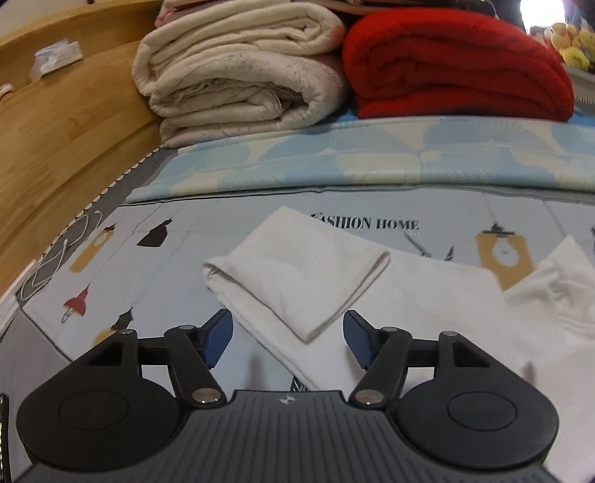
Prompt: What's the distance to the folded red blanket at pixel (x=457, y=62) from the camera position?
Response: around 37.1 centimeters

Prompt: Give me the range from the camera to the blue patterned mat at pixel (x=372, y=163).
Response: around 37.1 centimeters

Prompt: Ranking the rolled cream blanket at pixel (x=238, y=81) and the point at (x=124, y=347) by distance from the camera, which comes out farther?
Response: the rolled cream blanket at pixel (x=238, y=81)

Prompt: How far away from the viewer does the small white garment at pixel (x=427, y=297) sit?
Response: around 20.2 centimeters

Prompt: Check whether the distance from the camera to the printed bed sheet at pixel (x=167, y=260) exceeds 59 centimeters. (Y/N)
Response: N

